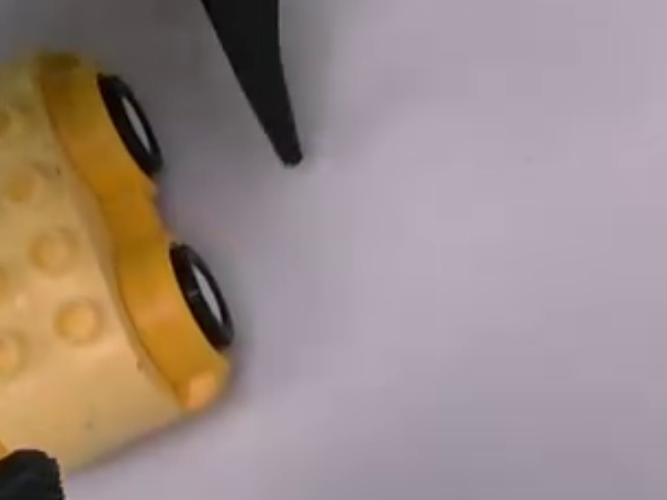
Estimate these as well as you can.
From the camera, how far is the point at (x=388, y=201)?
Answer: 228 mm
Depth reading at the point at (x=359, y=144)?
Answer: 232 mm
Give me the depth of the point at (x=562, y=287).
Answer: 218 mm
